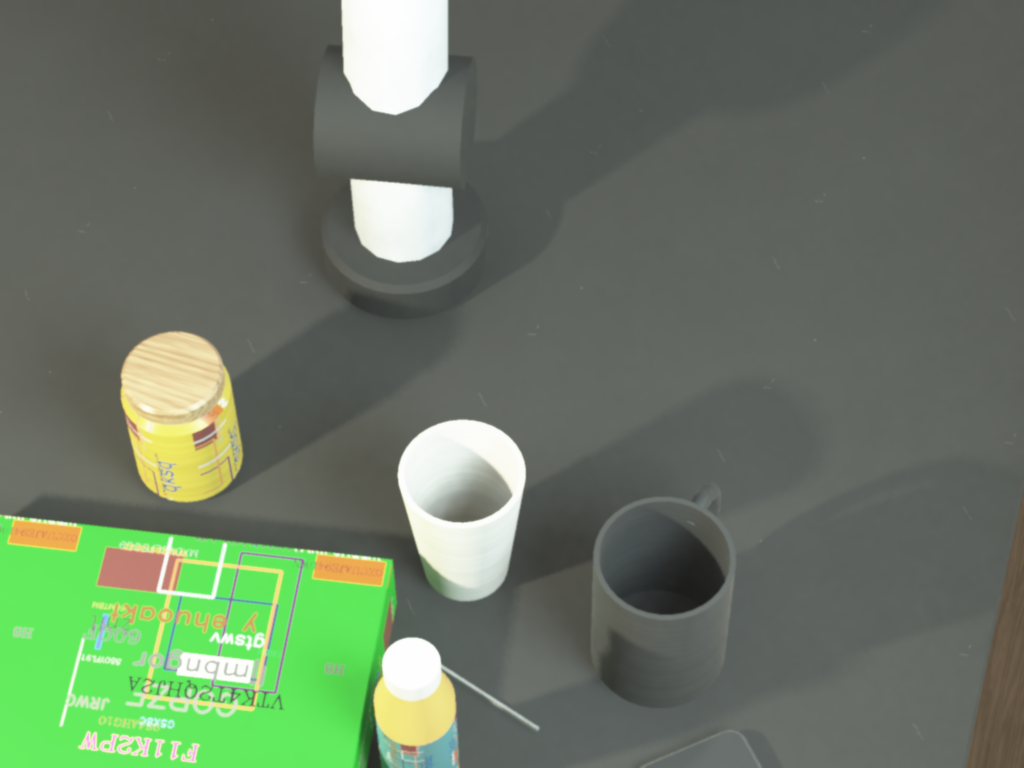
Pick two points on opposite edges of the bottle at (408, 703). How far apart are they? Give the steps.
Physical span ≈ 4.2 cm
Edge pixels: (375, 706), (454, 701)
Apparent span = √((454 - 375)² + (706 - 701)²) = 79 px
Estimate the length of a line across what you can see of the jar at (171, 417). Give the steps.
Physical span ≈ 6.2 cm
Edge pixels: (128, 427), (234, 405)
Apparent span = √((234 - 128)² + (427 - 405)²) = 108 px
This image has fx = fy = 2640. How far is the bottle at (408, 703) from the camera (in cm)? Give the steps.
Distance from the camera = focal length · physical span / apparent span = 2640 · 4.2 / 79 = 140.4 cm
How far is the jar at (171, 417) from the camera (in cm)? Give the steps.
Distance from the camera = focal length · physical span / apparent span = 2640 · 6.2 / 108 = 151.6 cm
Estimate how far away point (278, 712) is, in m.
1.447
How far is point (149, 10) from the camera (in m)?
1.803
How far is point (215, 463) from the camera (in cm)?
155.5
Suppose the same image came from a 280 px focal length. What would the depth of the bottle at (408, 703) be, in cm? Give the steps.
Distance from the camera = focal length · physical span / apparent span = 280 · 4.2 / 79 = 14.9 cm
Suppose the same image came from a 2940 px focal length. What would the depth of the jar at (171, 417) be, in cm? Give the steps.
Distance from the camera = focal length · physical span / apparent span = 2940 · 6.2 / 108 = 168.8 cm
